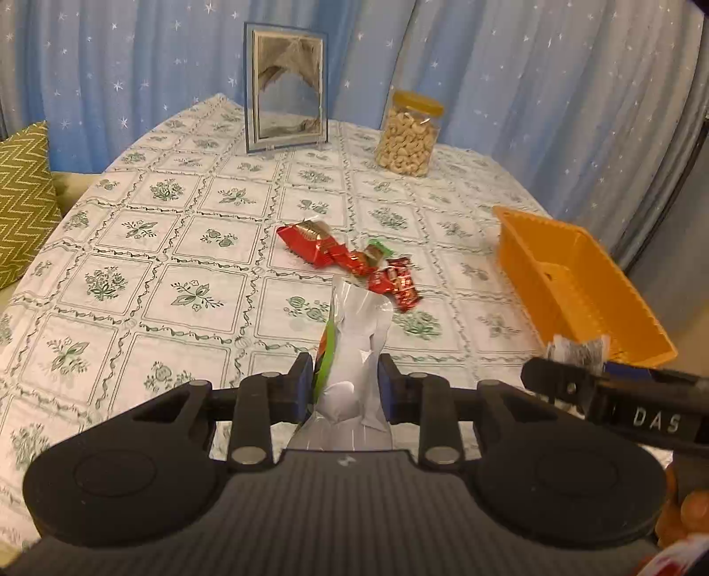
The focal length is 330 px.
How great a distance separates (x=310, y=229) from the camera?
12.86 inches

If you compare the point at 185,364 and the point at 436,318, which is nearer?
the point at 185,364

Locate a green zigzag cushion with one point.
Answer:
[22,199]

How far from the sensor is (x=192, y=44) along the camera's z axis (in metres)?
0.602

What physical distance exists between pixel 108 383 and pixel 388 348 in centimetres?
23.0

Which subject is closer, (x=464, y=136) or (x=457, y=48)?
(x=457, y=48)

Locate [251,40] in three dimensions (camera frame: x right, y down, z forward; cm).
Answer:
(-14.3, -36.1, 38.9)

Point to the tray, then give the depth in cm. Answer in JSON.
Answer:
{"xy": [576, 283], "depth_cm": 42.8}

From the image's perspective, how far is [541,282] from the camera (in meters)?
0.305

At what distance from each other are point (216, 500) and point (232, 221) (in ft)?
1.145

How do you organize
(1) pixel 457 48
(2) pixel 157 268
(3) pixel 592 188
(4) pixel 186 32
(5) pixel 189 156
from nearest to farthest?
(2) pixel 157 268 → (5) pixel 189 156 → (4) pixel 186 32 → (1) pixel 457 48 → (3) pixel 592 188

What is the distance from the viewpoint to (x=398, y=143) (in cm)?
52.9

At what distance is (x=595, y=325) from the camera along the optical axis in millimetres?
365

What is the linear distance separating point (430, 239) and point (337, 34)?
615 mm

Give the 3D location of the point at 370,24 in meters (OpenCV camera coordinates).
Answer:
(0.057, -0.578, 0.584)

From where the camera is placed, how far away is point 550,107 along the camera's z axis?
0.777 metres

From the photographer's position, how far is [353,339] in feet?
0.504

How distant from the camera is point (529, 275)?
0.333 meters

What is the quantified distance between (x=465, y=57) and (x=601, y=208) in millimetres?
846
